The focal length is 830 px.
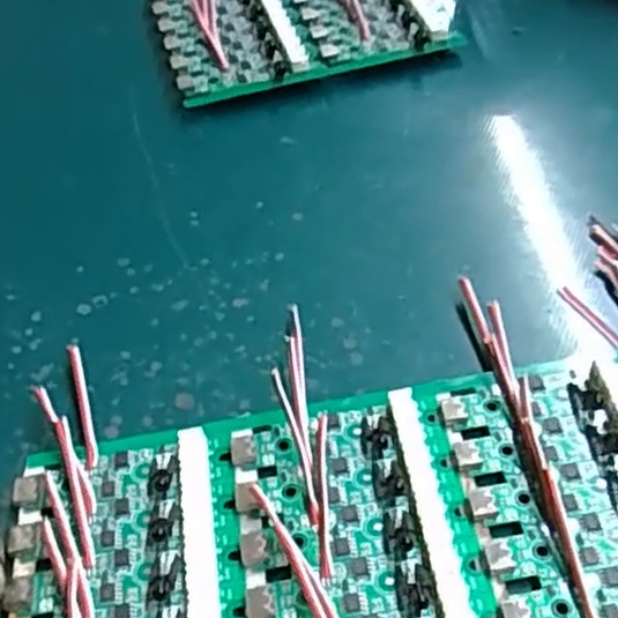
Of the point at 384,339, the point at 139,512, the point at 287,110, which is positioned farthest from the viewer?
the point at 287,110

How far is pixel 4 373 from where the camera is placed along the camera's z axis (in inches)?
10.96

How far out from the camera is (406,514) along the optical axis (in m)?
0.220

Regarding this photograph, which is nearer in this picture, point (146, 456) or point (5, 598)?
point (5, 598)

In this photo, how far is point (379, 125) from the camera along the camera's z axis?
350 mm

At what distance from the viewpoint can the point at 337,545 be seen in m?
0.221

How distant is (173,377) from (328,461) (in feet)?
0.209

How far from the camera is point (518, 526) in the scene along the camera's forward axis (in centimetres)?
21.8

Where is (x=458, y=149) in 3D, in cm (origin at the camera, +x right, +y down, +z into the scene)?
(6.0, -6.4, 33.4)

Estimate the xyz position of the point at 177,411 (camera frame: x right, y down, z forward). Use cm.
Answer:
(-4.1, 3.2, 26.1)

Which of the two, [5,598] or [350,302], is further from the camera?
[350,302]

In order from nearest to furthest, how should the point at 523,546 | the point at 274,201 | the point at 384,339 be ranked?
the point at 523,546, the point at 384,339, the point at 274,201

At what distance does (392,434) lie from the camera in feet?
0.783

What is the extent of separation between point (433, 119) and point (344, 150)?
0.041 metres

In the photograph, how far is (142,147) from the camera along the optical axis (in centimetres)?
36.0

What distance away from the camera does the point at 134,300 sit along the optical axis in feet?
0.975

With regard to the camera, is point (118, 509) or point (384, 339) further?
point (384, 339)

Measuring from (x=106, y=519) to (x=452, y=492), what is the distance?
0.322 feet

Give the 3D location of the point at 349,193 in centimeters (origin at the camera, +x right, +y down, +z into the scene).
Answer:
(1.6, -4.4, 32.1)

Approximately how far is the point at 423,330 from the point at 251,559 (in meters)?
0.097

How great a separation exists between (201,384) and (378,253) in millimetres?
80

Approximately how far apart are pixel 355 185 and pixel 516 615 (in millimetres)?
178

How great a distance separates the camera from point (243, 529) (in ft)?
0.742
